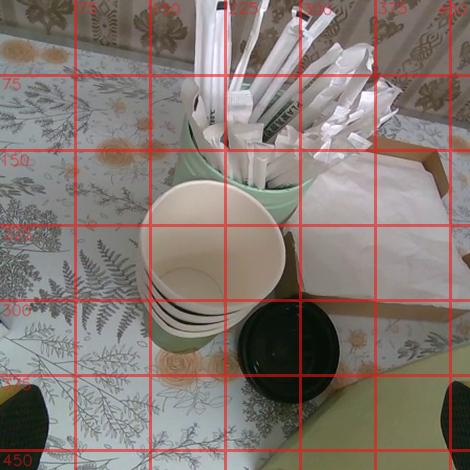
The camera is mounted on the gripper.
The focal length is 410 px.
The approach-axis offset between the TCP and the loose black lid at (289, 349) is 22.5 cm.
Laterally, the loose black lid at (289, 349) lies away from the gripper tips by 4.5 cm to the right.
